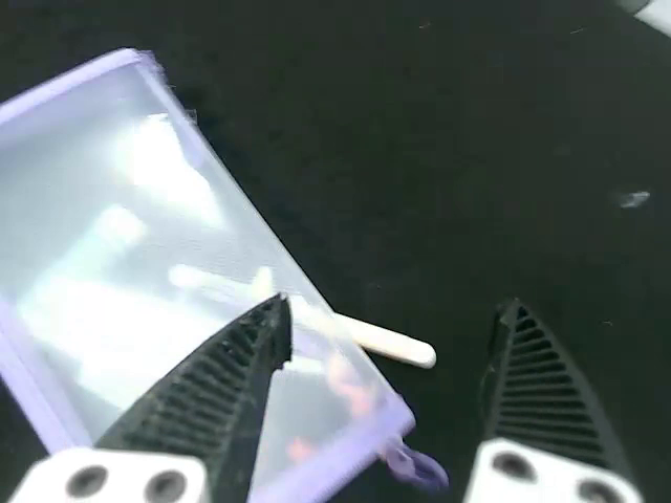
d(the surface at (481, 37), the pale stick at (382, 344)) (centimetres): 22
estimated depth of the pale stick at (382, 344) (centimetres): 25
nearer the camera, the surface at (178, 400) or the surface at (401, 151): surface at (178, 400)
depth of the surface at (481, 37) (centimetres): 33
